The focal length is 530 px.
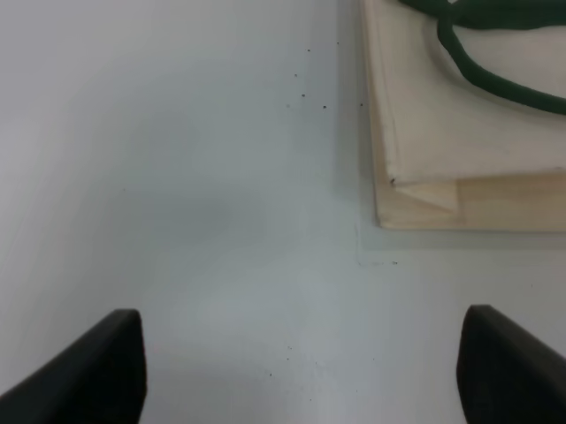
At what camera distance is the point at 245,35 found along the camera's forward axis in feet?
1.475

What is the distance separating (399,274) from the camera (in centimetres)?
33.7

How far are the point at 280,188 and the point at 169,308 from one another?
11.0 centimetres

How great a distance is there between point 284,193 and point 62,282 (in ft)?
0.498

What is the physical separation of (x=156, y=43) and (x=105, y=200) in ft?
0.505

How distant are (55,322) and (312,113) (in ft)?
0.745

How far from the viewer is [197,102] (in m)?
0.411

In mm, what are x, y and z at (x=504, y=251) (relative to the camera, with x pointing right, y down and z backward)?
(138, 23, -346)

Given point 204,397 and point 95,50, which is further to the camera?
point 95,50

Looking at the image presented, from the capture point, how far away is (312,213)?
1.182 feet

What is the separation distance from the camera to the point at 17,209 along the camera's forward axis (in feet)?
1.184

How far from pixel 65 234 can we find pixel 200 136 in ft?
0.377

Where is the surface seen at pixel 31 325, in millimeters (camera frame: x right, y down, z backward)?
(-151, 65, -319)

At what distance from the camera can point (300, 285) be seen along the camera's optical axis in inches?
13.08

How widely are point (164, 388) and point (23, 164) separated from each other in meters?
0.194

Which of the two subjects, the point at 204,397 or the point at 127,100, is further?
the point at 127,100

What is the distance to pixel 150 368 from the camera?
30.4 cm

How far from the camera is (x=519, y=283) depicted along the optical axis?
0.334m

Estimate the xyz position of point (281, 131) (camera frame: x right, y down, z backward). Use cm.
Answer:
(-0.5, -6.3, -39.7)

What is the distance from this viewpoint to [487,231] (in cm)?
35.4
